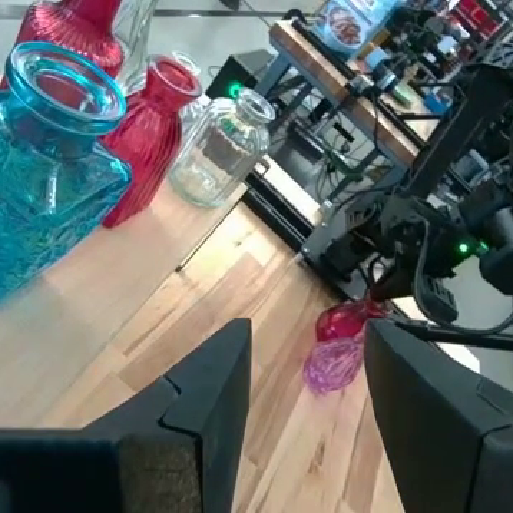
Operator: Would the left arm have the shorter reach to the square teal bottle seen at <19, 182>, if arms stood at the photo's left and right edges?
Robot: yes
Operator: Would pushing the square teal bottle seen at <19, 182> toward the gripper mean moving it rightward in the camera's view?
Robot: yes
